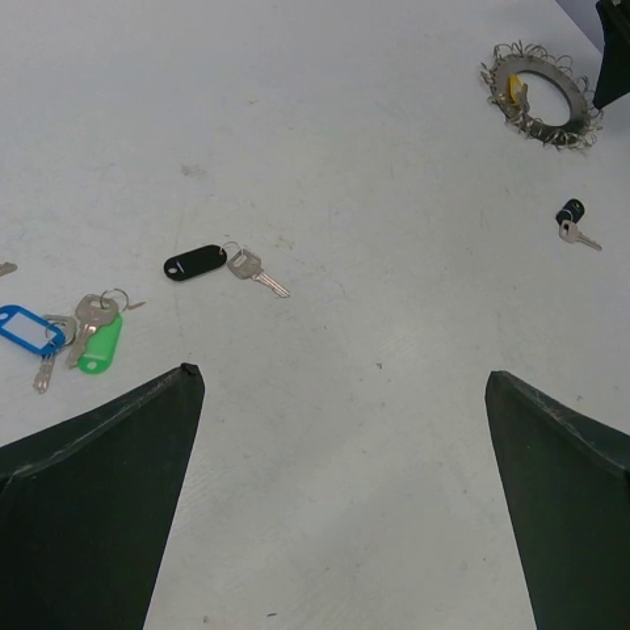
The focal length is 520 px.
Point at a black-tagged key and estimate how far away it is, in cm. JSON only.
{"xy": [187, 265], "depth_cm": 38.5}
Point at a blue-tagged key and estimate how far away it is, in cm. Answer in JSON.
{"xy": [15, 322], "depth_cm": 33.2}
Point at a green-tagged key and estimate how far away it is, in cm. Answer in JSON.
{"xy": [100, 353], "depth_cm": 34.2}
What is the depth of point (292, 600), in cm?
32.1
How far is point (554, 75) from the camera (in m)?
0.650
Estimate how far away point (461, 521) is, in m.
0.377
